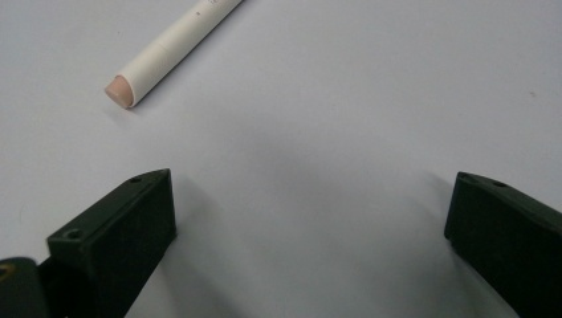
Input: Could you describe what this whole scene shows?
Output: A pale, mostly empty surface is seen from above, with a white, pen-like stick with a pinkish end lying near the top left. Two dark gripper fingers reach in from the lower left and right, with nothing held between them. Soft shadows fall across the surface.
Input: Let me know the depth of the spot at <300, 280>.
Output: roughly 91mm
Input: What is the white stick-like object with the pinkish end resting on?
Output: A plain, pale grey-white surface
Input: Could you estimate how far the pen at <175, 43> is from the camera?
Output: roughly 124mm
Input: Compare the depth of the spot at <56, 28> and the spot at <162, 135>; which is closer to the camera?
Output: the spot at <162, 135>
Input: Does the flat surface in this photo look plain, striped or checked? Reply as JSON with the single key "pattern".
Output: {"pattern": "plain"}
